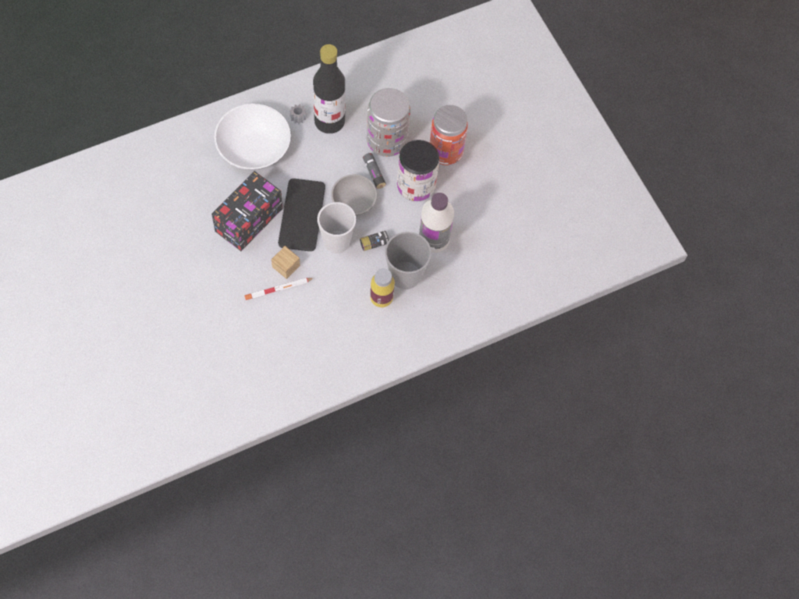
the can near 417,170 z-depth (m):
2.4
the phone near 301,214 depth value (m):
2.4
closest to lens, point 253,112 or point 469,502:
point 253,112
the bowl near 355,193 observed depth (m):
2.5
